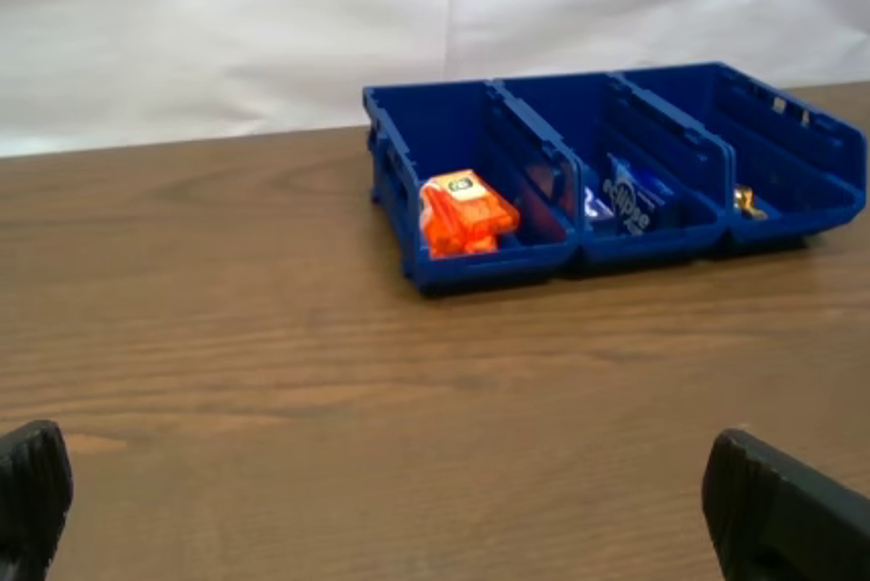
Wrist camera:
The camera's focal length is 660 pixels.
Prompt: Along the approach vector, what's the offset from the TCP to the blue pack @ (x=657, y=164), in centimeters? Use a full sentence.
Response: Counting only the direction the gripper points, the blue pack @ (x=657, y=164) is ahead of the jaw tips by 37.1 cm.

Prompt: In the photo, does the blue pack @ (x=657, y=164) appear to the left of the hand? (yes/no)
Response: No

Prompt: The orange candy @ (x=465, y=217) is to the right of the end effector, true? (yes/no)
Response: Yes

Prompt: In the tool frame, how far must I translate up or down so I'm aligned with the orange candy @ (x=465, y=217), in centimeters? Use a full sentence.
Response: For the arm to point straight at the orange candy @ (x=465, y=217), its up/down shift in the gripper's own frame is 10.3 cm down.

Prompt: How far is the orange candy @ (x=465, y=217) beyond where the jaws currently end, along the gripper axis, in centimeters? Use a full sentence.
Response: Along the tool axis, the orange candy @ (x=465, y=217) sits beyond the tool tip by 30.0 cm.

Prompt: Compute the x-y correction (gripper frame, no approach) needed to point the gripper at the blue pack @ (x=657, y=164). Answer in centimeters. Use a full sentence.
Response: In the tool frame, pointing the fingers straight at the blue pack @ (x=657, y=164) calls for a shift of 17.4 cm right and 9.3 cm down.

